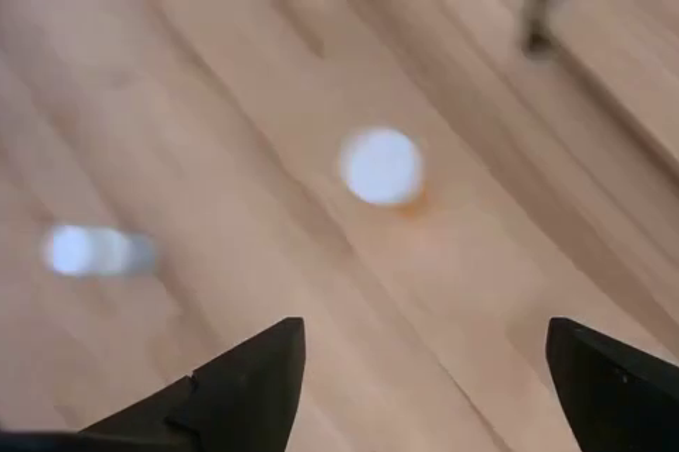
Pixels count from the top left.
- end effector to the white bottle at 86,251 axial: 0.19 metres
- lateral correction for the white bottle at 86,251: left
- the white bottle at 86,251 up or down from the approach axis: down
